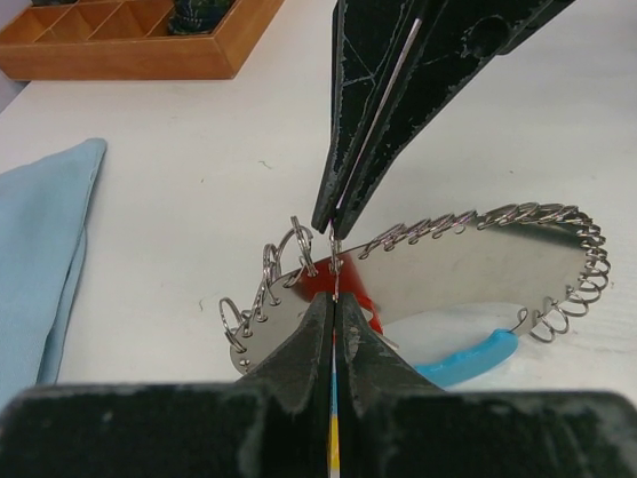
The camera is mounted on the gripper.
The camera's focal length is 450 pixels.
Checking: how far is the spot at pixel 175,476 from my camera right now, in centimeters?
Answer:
3.0
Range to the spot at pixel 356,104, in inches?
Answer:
4.5
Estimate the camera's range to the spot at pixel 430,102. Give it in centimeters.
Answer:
10.6
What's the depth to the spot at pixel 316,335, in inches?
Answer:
4.0
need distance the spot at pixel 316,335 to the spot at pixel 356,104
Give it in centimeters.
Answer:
5.9
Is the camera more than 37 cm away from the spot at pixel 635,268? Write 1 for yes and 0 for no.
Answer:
0
